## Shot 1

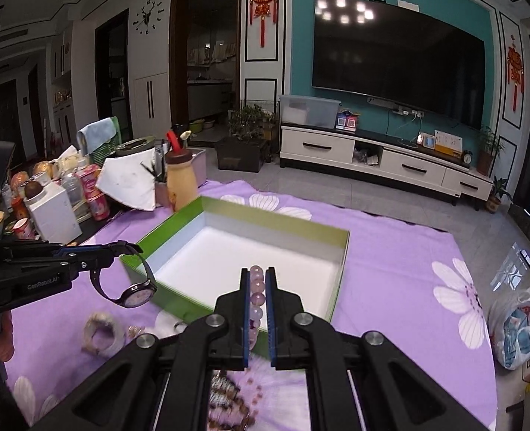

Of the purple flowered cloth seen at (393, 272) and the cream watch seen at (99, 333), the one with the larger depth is the purple flowered cloth.
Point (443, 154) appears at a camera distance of 150 cm.
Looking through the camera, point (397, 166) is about 161 cm away.
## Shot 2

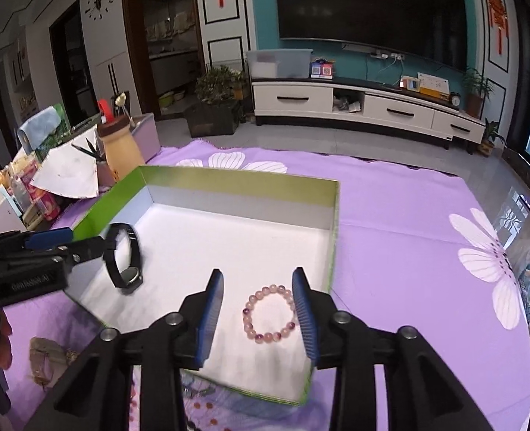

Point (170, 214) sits 32 cm from the camera.
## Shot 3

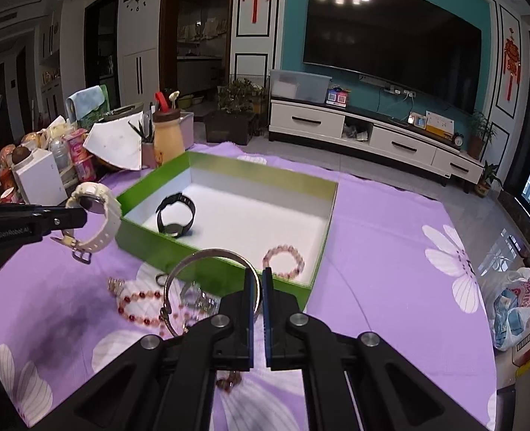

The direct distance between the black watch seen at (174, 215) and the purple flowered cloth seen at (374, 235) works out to 34 cm.
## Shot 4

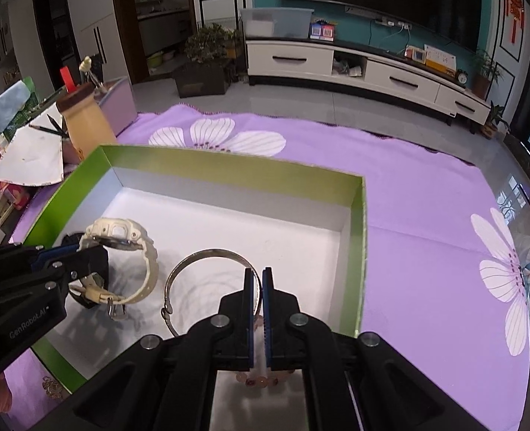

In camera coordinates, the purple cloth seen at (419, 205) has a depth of 24 cm.
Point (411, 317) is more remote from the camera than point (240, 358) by 9 cm.
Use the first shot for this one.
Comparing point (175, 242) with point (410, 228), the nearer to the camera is point (175, 242).
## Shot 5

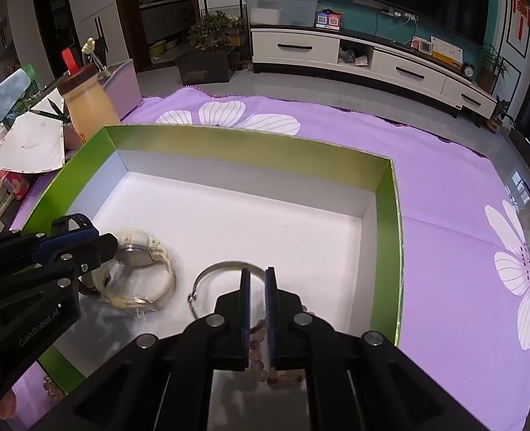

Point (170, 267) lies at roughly 16 cm from the camera.
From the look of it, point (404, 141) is 28 cm from the camera.
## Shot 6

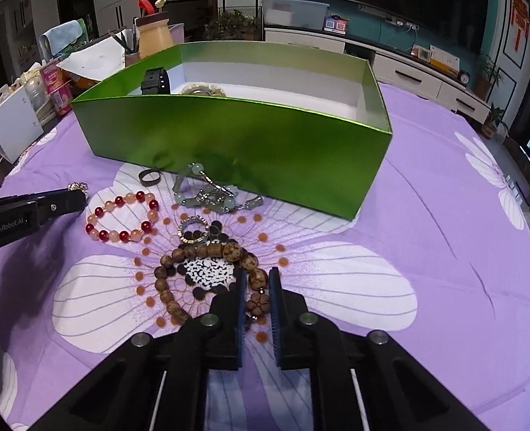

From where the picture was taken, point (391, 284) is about 13 cm away.
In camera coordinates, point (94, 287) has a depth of 12 cm.
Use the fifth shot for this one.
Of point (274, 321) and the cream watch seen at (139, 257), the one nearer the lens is point (274, 321).
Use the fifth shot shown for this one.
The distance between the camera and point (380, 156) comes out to 14 cm.
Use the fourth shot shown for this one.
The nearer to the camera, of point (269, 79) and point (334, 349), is point (334, 349).
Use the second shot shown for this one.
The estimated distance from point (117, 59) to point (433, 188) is 301 cm.
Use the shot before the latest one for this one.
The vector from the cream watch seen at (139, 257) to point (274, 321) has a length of 13 cm.
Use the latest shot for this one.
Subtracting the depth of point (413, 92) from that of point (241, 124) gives -122 cm.
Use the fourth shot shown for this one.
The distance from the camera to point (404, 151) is 31 cm.
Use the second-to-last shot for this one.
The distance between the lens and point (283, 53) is 131 cm.
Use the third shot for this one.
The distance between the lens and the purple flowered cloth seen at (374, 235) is 36 cm.
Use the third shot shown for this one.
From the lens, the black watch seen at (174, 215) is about 36 cm away.
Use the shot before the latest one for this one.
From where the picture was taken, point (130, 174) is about 24 cm away.
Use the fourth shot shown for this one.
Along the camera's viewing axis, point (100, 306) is 16 cm out.
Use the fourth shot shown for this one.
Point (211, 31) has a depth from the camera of 130 cm.
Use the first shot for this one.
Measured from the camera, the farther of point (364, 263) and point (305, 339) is point (364, 263).
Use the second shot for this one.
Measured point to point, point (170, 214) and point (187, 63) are 377 cm apart.
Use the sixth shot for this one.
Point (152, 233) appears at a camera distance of 15 cm.
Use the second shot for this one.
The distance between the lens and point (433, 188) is 34 cm.
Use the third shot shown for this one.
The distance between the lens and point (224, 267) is 21 cm.
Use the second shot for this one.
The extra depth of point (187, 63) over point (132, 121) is 254 cm.
